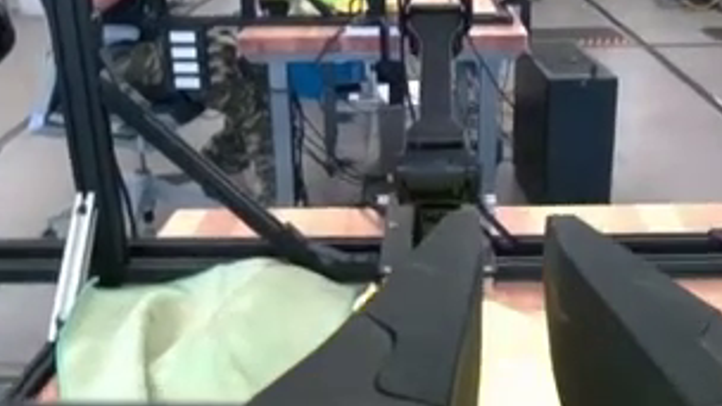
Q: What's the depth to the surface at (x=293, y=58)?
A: Depth: 2197 mm.
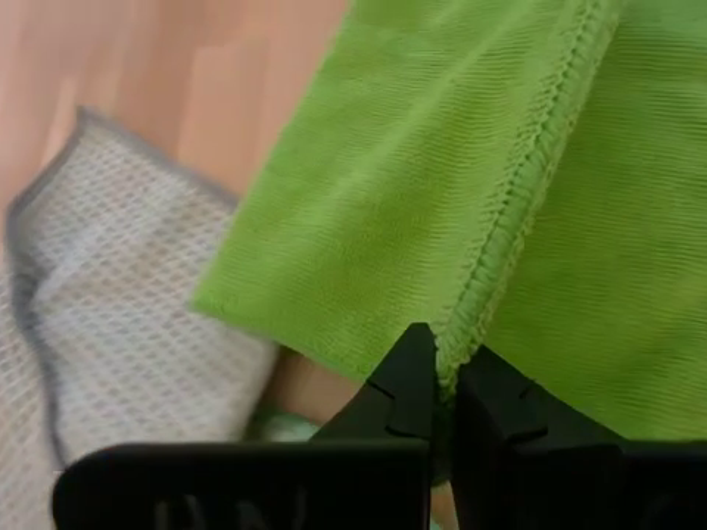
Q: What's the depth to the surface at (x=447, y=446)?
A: Depth: 84 mm.
